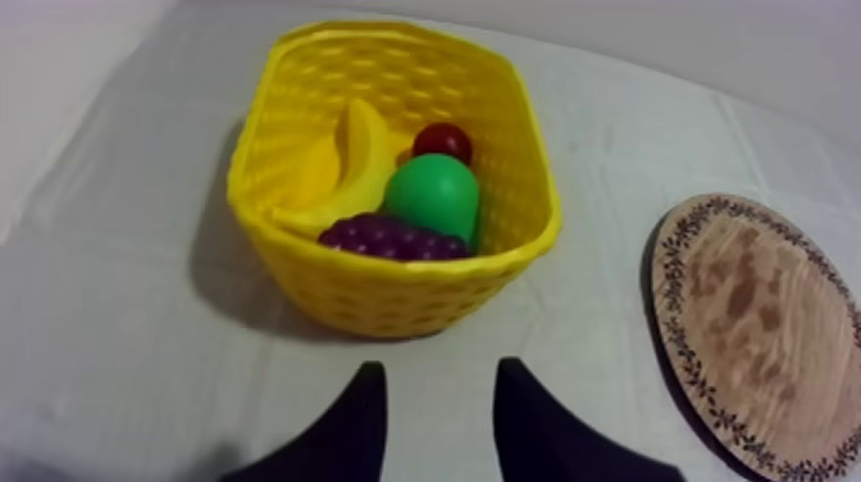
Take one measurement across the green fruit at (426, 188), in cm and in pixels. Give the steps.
Actual span ≈ 6.1 cm
Edge pixels: (392, 177), (477, 206)
Span in pixels = √((477 - 392)² + (206 - 177)²) = 90 px
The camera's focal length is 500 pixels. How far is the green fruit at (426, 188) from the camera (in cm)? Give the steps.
Depth = focal length · actual span / span in pixels = 500 · 6.1 / 90 = 33.9 cm
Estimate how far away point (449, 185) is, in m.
0.33
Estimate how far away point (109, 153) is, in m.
0.39
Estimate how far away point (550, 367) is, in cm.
32.0
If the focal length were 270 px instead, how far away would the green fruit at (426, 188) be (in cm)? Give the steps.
Depth = focal length · actual span / span in pixels = 270 · 6.1 / 90 = 18.3 cm
